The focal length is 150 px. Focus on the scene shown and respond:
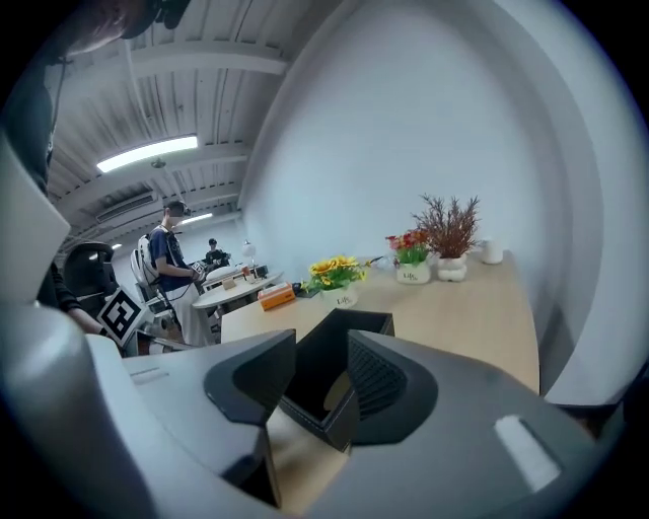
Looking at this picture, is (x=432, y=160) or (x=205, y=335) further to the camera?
(x=205, y=335)

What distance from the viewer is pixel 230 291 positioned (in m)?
1.234

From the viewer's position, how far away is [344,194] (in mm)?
1123

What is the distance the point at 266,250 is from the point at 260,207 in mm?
899

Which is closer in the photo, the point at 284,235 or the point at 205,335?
the point at 205,335

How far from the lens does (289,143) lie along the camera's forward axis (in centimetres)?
141.5

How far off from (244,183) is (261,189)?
3.184 ft

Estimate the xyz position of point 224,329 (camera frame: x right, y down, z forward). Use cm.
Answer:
(-41.5, 30.3, 53.2)

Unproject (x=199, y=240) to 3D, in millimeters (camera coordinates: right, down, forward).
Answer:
(-3663, -471, 3711)

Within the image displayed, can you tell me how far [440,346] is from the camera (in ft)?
0.744

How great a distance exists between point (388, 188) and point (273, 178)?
168.8 centimetres

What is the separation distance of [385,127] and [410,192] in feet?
1.344

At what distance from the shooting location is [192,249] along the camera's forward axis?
3595mm

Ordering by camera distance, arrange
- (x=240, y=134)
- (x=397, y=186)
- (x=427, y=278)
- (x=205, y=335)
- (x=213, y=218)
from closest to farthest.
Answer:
(x=427, y=278), (x=397, y=186), (x=205, y=335), (x=240, y=134), (x=213, y=218)

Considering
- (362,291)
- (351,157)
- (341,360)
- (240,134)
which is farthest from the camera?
(240,134)

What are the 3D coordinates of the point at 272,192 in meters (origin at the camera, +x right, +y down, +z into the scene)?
(-0.767, -0.945, 2.064)

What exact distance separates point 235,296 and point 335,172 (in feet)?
4.044

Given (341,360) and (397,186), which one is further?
(397,186)

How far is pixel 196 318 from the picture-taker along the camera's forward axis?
1.103 meters

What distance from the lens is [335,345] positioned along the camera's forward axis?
279 mm

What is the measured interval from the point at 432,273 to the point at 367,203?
67.7 centimetres

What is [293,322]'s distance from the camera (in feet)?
1.601

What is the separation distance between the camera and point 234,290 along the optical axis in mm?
1227
